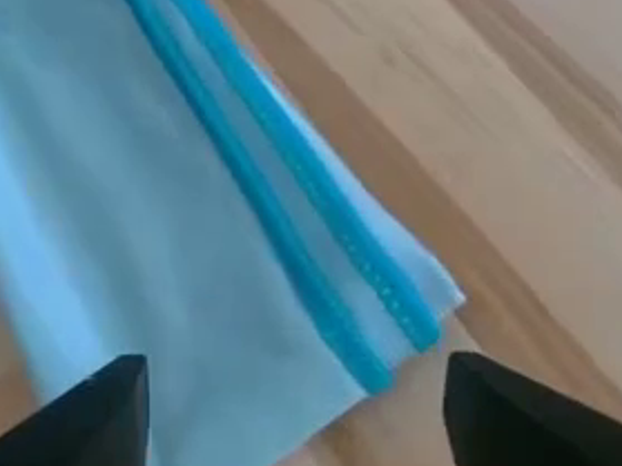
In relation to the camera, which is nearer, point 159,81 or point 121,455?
point 121,455

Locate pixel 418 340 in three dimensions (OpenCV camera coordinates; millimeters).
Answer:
(23, 24, 162)

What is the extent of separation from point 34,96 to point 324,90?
8.4cm

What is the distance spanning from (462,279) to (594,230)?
0.030 m

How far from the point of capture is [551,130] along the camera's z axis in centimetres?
17.5

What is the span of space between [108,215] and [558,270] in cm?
11.1

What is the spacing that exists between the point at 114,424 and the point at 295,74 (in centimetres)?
13.1

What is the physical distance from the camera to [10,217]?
193 millimetres

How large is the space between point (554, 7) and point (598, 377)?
0.291ft

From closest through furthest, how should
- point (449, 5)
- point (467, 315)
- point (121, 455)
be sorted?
1. point (121, 455)
2. point (467, 315)
3. point (449, 5)

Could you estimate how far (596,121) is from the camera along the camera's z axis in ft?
0.567

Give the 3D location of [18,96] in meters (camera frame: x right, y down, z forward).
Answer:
(-0.085, -0.040, 0.204)

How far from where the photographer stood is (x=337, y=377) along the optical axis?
0.546 ft

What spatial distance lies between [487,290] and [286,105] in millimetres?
68

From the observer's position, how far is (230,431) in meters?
0.169

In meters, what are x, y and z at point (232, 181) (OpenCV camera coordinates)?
(-0.020, -0.013, 0.182)

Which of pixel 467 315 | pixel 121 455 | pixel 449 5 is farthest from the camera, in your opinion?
pixel 449 5

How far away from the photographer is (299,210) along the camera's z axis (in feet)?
0.575

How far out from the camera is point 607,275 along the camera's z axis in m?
0.162

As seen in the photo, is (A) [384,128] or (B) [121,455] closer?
(B) [121,455]

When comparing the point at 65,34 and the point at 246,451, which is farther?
the point at 65,34

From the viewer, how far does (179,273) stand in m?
0.181

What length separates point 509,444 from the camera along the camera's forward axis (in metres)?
0.087
